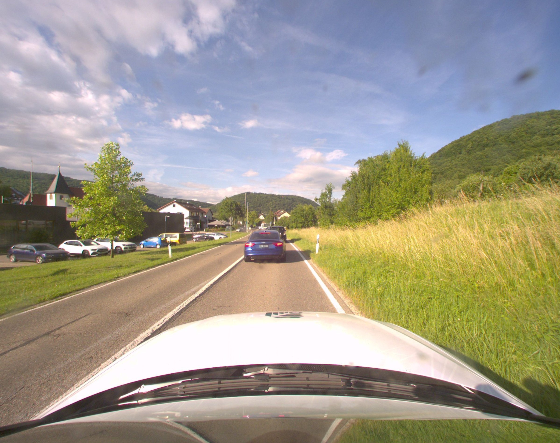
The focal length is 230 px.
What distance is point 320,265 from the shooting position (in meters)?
8.36

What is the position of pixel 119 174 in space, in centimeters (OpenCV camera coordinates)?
(-1088, -316, 1547)

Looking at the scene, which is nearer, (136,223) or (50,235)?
(136,223)

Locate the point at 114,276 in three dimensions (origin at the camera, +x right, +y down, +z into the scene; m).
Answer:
(-5.26, 1.73, 7.23)

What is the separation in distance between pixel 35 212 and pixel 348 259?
121ft

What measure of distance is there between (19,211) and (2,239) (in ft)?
10.6

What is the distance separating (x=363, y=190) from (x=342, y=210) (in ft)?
13.0

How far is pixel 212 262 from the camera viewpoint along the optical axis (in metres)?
9.82

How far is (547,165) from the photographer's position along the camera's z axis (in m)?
23.8

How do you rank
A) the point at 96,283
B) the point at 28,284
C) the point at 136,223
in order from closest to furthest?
the point at 96,283 < the point at 28,284 < the point at 136,223

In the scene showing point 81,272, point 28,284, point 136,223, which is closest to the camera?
point 28,284

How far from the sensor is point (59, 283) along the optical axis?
25.0 ft

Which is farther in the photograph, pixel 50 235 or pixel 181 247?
pixel 50 235

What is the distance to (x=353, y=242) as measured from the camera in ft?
35.9

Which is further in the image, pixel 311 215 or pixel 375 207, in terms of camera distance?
pixel 311 215

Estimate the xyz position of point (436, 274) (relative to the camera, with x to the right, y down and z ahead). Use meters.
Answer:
(3.41, 1.13, 4.89)

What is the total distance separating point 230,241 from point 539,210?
2202cm

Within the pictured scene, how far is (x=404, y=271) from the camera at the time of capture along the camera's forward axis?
6.11 meters

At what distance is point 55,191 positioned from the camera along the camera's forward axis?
7251 centimetres

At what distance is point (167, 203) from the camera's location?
77373 mm

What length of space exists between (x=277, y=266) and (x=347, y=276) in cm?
325

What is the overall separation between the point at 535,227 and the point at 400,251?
9.24 ft

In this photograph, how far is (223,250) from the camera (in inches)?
593
